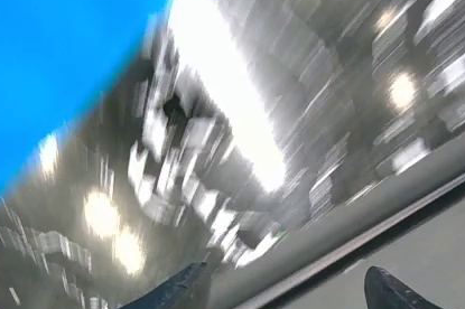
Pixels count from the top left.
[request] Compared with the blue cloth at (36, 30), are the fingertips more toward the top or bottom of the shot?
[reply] Bottom
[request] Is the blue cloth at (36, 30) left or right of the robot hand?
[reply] Left
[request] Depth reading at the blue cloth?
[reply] 17.3 cm
